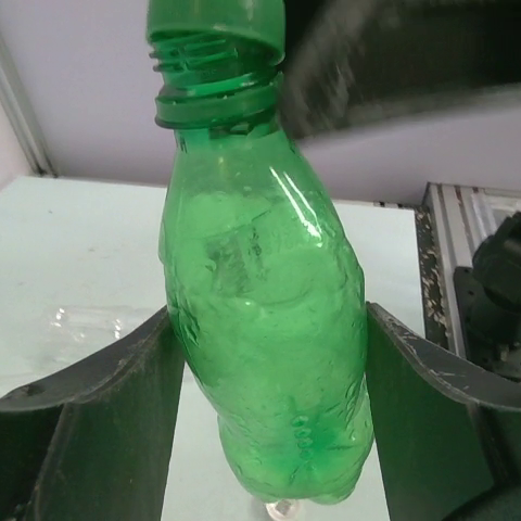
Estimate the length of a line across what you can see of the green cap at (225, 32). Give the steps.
Real size ≈ 3.0 cm
Endpoints: (147, 32), (283, 32)
Apparent size = 283 - 147 = 136 px
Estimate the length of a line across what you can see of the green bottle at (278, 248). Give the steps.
Real size ≈ 5.2 cm
Endpoints: (161, 257), (348, 244)
Apparent size = √((348 - 161)² + (257 - 244)²) = 187 px
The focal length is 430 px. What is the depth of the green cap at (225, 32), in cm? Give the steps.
Depth = focal length · real size / apparent size = 430 · 3.0 / 136 = 9.5 cm
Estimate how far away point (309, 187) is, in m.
0.112
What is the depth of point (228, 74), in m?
0.094
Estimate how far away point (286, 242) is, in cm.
10.8
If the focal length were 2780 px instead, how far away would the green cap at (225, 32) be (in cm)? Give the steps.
Depth = focal length · real size / apparent size = 2780 · 3.0 / 136 = 61.3 cm
